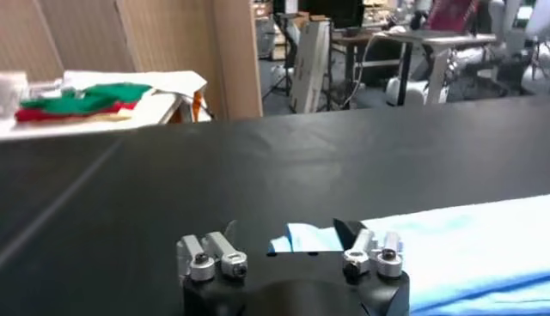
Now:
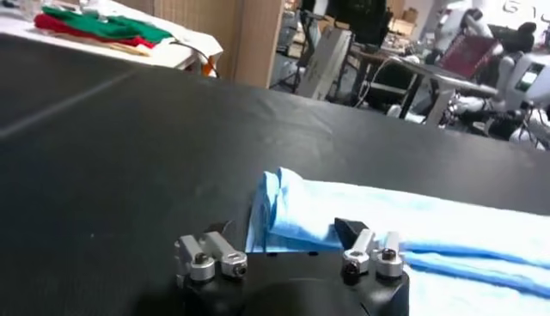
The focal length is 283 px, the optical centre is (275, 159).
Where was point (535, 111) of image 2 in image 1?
[542, 45]
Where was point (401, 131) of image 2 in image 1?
[404, 122]
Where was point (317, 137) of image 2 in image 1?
[321, 160]
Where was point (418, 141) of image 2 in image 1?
[428, 128]
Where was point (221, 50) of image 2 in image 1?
[204, 82]
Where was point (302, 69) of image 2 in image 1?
[290, 70]
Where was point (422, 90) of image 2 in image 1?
[416, 55]
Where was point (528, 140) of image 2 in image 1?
[542, 78]
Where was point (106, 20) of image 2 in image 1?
[83, 94]
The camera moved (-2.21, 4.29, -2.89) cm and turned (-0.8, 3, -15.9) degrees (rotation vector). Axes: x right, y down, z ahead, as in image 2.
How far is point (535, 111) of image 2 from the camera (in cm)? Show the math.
Same point in image 1: (542, 45)
Lens distortion: small
Corrected for the turn = (542, 45) rotated by (0.8, -3, 15.9) degrees = (536, 118)
Shift in y = 118 - 111 = 7 px, too small to triangulate
Depth ≈ 136.9 cm
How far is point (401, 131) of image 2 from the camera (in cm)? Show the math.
Same point in image 1: (404, 122)
Lens distortion: small
Corrected for the turn = (404, 122) rotated by (0.8, -3, 15.9) degrees = (392, 153)
Shift in y = 153 - 131 = 22 px
Pixels from centre = 153 - 159 = -6 px
Depth = (focal length × move down - pixels from centre × move ahead) / shift = (283 × 4.29 - (-6) × (-2.89)) / 22 = (1214.07 - 17.34) / 22 = 1196.73 / 22 = 54.4 cm
